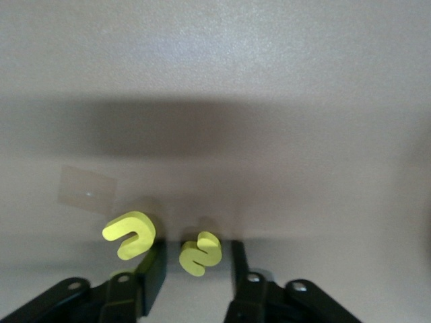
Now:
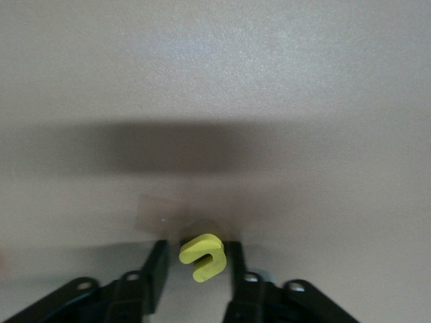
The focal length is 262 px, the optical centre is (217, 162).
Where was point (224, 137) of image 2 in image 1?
[155, 110]
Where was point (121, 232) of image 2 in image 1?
[42, 204]
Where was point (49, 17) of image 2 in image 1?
out of view
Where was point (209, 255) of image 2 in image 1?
[136, 233]
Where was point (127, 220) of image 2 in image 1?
[49, 192]
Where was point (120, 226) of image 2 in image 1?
[41, 198]
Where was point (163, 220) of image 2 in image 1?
[88, 194]
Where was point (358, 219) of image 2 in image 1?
[291, 205]
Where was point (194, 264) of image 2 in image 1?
[121, 241]
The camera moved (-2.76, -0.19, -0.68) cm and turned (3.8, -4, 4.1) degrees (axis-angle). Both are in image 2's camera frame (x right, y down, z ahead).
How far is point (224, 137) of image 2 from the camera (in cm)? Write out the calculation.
Same point in image 1: (155, 110)
Lens distortion: small
With the camera's turn undone = (155, 110) rotated by (-3.8, 4, -4.1) degrees = (172, 132)
Shift in x = 172 - 224 = -52 px
Pixels from centre = 172 - 217 = -45 px
Depth = (focal length × move right - pixels from centre × move ahead) / shift = (262 × (-2.76) - (-45) × (-0.68)) / (-52) = (-723.12 - 30.6) / (-52) = -753.72 / (-52) = 14.5 cm
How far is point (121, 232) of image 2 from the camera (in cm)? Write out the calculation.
Same point in image 1: (42, 204)
Lens distortion: small
With the camera's turn undone = (42, 204) rotated by (-3.8, 4, -4.1) degrees = (69, 231)
Shift in x = 69 - 121 = -52 px
Pixels from centre = 69 - 217 = -148 px
Depth = (focal length × move right - pixels from centre × move ahead) / shift = (262 × (-2.76) - (-148) × (-0.68)) / (-52) = (-723.12 - 100.64) / (-52) = -823.76 / (-52) = 15.8 cm
